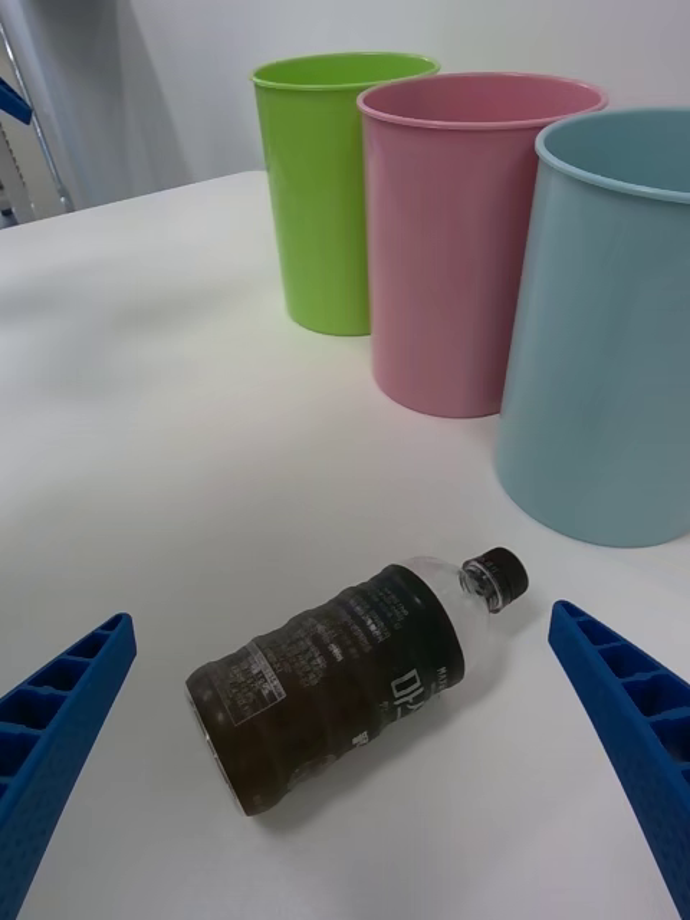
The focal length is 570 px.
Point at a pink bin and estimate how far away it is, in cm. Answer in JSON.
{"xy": [460, 245], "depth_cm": 38.9}
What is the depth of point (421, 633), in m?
0.27
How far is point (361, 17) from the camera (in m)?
0.69
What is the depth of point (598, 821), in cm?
26.4
